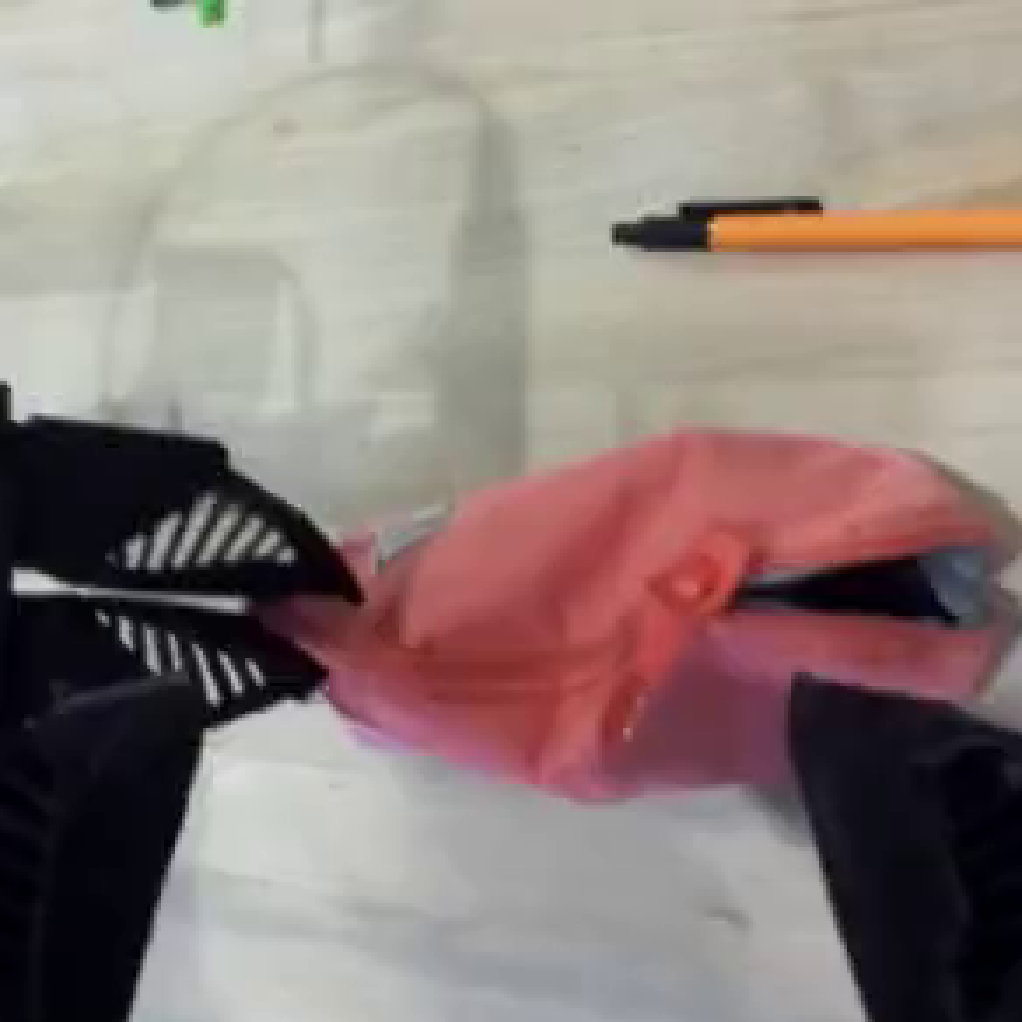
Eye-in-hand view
Operator: What's the actual width across the soft pink fabric bag?
A. 94 millimetres
B. 55 millimetres
Robot: A. 94 millimetres
Operator: What's the distance from my viewpoint to the soft pink fabric bag?
A. 360 millimetres
B. 620 millimetres
C. 122 millimetres
D. 209 millimetres
Robot: A. 360 millimetres
Operator: real length of the soft pink fabric bag?
A. 186 millimetres
B. 590 millimetres
C. 331 millimetres
D. 1053 millimetres
Robot: A. 186 millimetres
Operator: At what distance from the camera does the orange pen appear?
A. 174 millimetres
B. 37 millimetres
C. 379 millimetres
D. 80 millimetres
Robot: C. 379 millimetres
